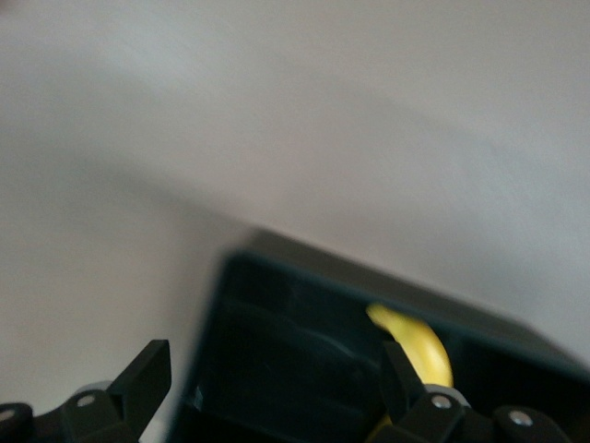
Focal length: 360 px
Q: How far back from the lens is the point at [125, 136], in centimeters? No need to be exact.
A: ~33 centimeters
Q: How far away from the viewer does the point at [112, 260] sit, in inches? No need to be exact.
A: ~14 inches
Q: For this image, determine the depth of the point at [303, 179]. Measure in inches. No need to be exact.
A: ~13 inches
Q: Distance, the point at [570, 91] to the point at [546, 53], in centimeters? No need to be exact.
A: ~4 centimeters
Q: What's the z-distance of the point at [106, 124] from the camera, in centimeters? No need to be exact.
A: ~33 centimeters
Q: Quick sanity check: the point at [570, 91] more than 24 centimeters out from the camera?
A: Yes
